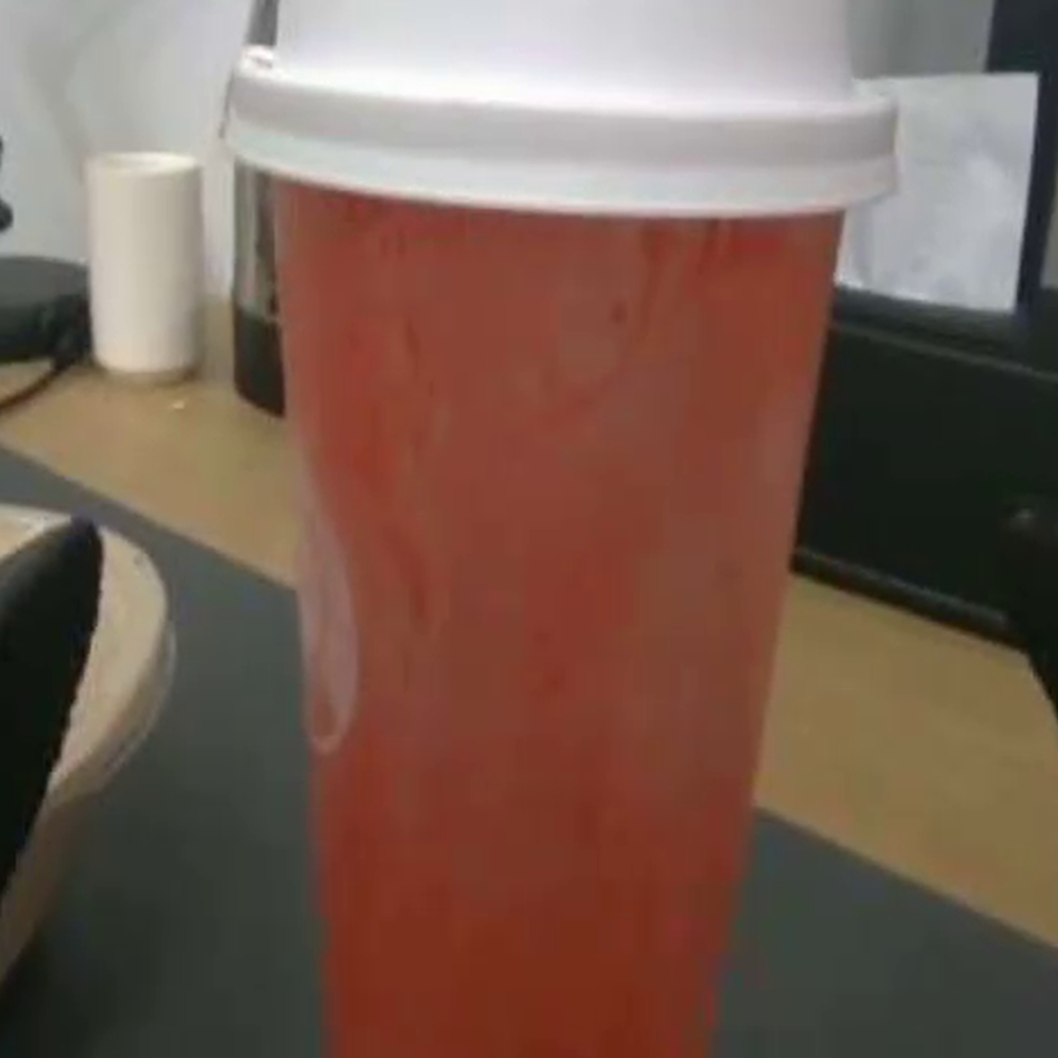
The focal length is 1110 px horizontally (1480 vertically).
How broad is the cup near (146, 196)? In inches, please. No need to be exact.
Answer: 3 inches
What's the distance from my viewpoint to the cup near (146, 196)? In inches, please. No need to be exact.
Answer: 26 inches
